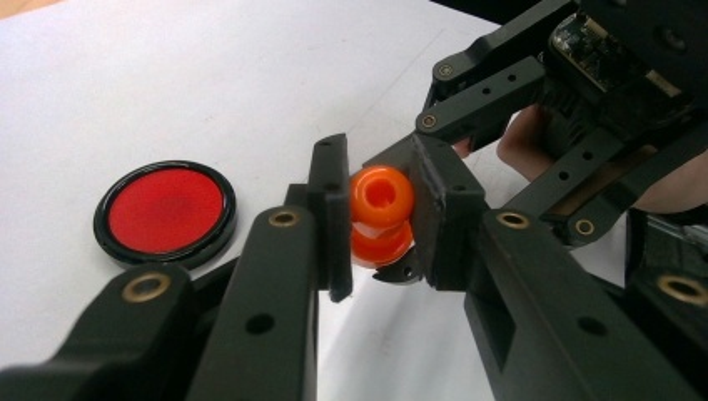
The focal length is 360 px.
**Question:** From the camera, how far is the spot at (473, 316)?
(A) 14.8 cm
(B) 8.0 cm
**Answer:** B

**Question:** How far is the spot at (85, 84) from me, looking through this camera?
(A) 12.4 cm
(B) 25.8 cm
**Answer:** B

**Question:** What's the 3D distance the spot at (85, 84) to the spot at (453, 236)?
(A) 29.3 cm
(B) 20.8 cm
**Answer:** A

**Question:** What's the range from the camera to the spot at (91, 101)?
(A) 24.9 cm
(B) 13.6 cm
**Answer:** A

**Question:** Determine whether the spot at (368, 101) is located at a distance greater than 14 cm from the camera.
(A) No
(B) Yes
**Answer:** B

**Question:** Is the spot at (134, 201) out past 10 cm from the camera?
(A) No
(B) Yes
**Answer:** B

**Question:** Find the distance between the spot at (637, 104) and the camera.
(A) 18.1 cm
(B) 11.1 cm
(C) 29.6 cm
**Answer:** B

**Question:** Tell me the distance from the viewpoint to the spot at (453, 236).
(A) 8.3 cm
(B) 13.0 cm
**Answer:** A

